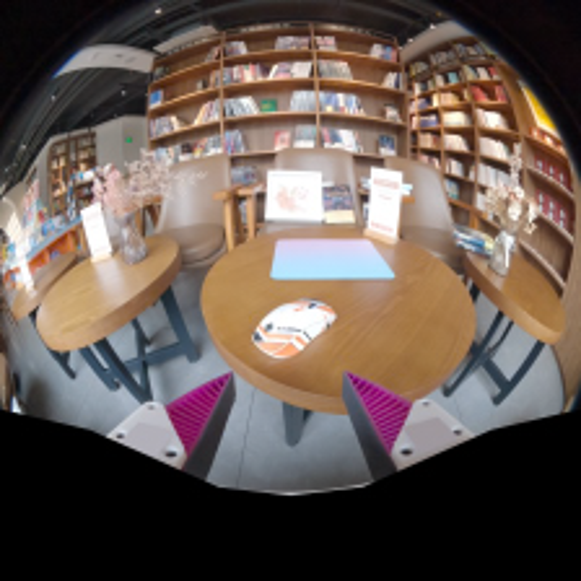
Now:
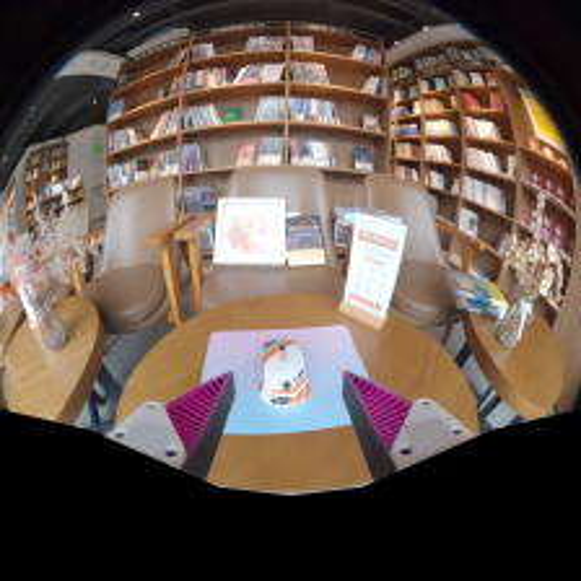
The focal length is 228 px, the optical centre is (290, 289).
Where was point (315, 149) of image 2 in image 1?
[344, 136]
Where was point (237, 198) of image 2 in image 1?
[282, 170]
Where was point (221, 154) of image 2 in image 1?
[260, 140]
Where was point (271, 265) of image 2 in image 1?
[311, 222]
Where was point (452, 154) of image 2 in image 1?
[468, 143]
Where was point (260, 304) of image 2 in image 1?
[309, 230]
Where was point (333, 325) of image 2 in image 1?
[360, 240]
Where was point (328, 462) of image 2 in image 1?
[360, 293]
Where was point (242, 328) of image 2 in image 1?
[298, 238]
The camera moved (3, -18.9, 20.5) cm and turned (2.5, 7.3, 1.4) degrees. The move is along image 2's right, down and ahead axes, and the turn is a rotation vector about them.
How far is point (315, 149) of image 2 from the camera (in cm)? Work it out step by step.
Same point in image 1: (344, 136)
Lens distortion: too large to triangulate
Depth ≈ 153.8 cm
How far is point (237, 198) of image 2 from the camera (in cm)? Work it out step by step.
Same point in image 1: (282, 170)
Lens distortion: too large to triangulate
Depth ≈ 89.2 cm
